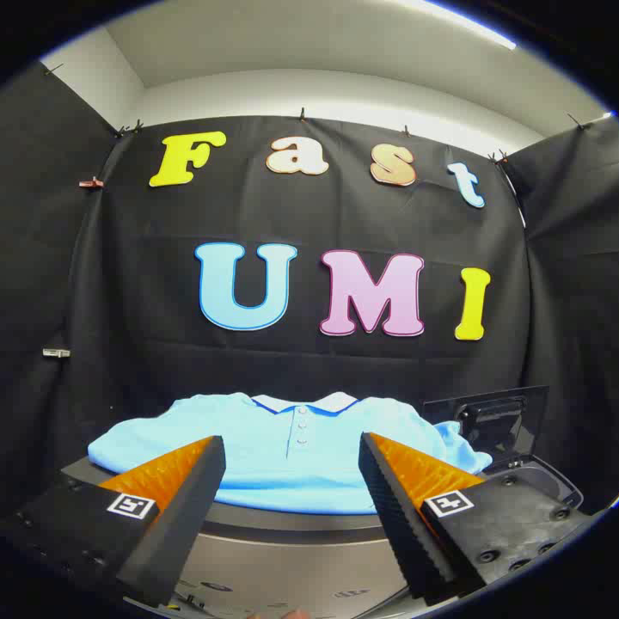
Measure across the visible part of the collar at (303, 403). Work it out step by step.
True size ~ 13.5 cm
Edges: (262, 406), (356, 401)
Size in the image = sqrt((356 - 262)**2 + (406 - 401)**2) = 94 px
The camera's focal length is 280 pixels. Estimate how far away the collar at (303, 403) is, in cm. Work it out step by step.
Distance = focal length * true size / size in the image = 280 * 13.5 / 94 = 40.2 cm
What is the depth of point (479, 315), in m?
0.894
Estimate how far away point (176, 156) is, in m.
0.853
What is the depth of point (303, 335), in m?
0.869
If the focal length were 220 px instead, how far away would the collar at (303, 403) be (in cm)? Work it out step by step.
Distance = focal length * true size / size in the image = 220 * 13.5 / 94 = 31.6 cm
